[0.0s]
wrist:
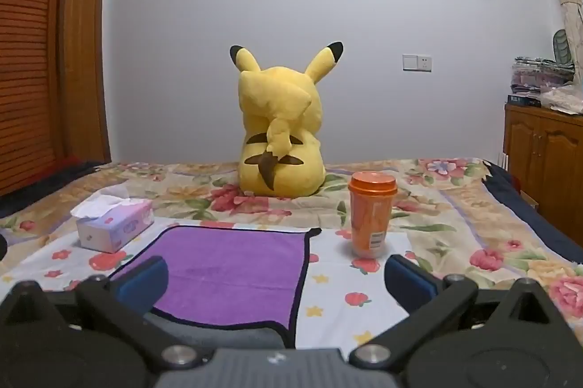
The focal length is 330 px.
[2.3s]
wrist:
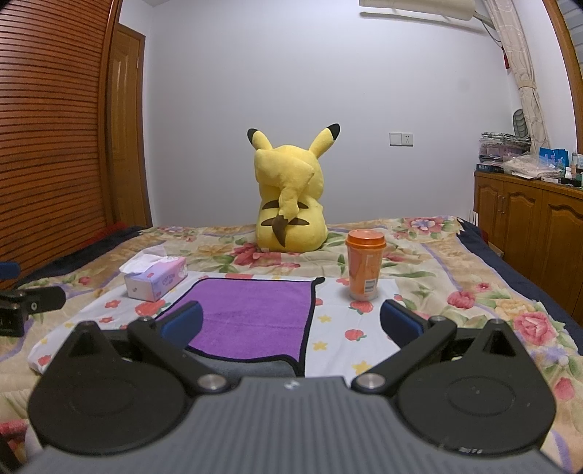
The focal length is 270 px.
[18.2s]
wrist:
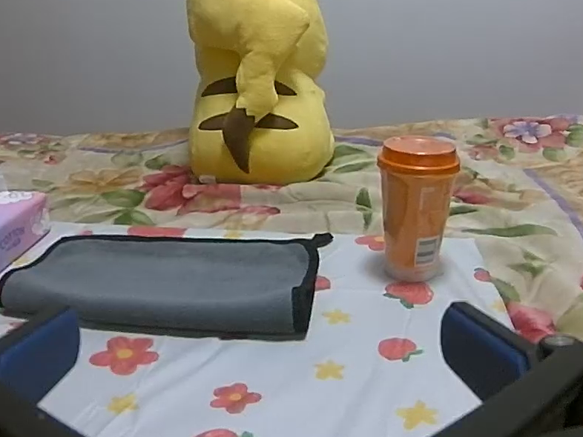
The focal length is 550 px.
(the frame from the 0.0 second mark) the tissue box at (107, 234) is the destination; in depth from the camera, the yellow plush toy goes closer
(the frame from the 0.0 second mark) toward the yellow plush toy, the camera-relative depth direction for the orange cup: farther
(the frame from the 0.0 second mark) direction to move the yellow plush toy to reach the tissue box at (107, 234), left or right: left
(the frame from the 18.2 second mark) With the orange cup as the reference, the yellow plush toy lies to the left in the picture.
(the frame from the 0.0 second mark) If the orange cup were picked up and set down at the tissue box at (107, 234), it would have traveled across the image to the left.
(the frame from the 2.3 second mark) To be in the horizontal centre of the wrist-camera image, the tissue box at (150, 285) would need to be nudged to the right.
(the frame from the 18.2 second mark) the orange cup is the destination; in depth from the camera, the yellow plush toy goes closer
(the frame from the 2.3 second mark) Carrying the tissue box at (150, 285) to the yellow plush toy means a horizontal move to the right in the frame.
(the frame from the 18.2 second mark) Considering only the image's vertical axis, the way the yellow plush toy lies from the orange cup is up.
